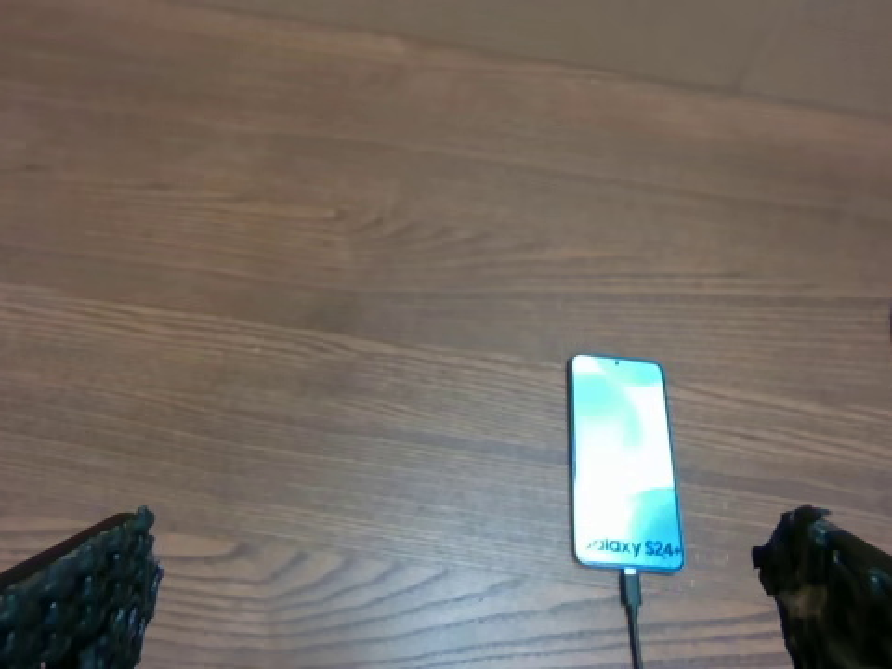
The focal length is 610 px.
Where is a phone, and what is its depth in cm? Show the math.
Pixel: (623, 461)
Endpoints: (621, 359), (629, 567)
Span in pixels = √((629 - 621)² + (567 - 359)²) = 208 px
Real span ≈ 15.4 cm
Depth = focal length · real span / span in pixels = 610 · 15.4 / 208 = 45.2 cm
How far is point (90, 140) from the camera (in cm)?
53.7
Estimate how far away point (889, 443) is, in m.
0.476
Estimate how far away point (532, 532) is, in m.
0.412
